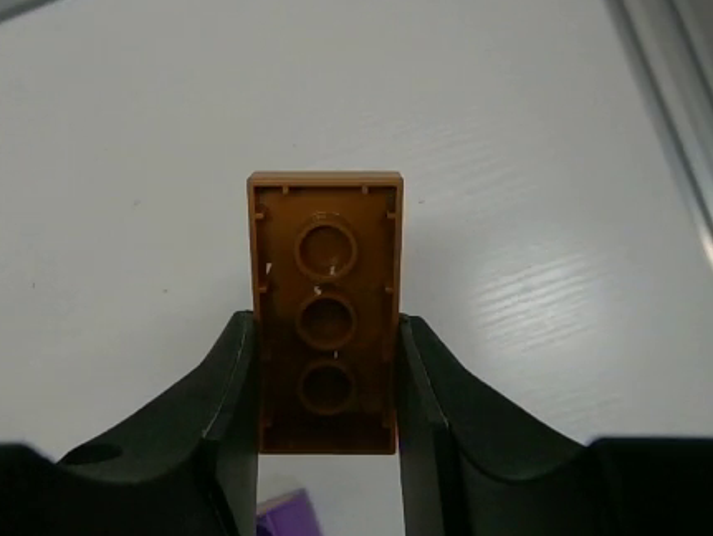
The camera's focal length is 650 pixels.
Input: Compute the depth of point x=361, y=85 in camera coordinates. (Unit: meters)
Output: 0.360 m
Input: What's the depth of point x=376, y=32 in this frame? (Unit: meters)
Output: 0.360 m
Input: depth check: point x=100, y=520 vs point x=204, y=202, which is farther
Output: Point x=204, y=202
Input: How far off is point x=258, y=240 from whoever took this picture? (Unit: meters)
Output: 0.134 m
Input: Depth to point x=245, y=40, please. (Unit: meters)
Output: 0.370 m
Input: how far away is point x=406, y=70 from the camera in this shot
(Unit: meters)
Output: 0.357 m
